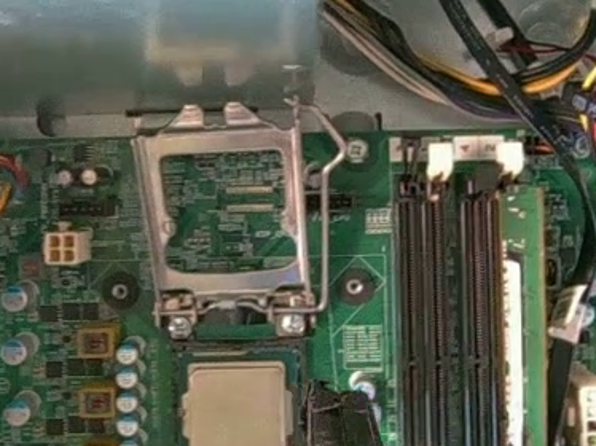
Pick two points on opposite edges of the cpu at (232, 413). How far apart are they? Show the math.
Actual span ≈ 3.4 cm
Edge pixels: (184, 413), (290, 413)
Span in the image = 290 − 184 = 106 px
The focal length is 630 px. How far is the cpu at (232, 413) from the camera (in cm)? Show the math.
Depth = focal length × actual span / span in the image = 630 × 3.4 / 106 = 20.2 cm
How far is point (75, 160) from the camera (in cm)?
20.5
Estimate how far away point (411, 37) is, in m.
0.216
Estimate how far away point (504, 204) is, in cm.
19.0
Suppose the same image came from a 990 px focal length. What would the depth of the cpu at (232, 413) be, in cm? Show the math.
Depth = focal length × actual span / span in the image = 990 × 3.4 / 106 = 31.8 cm
